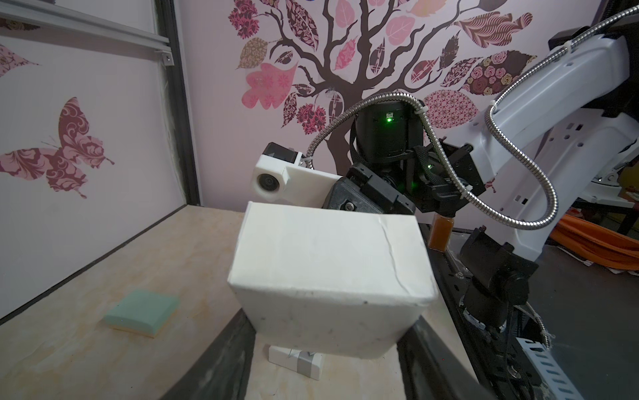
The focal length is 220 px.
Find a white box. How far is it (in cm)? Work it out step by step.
Position in the image: (331, 279)
Edges: (229, 273), (437, 291)
Apparent size = √((437 - 229)² + (291 - 273)²) = 209 px
Actual size ≈ 6.5 cm
Distance = focal length · actual size / apparent size = 220 · 6.5 / 209 = 6.8 cm
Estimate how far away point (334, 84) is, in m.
0.596
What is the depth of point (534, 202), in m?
0.315
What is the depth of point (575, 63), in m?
0.244
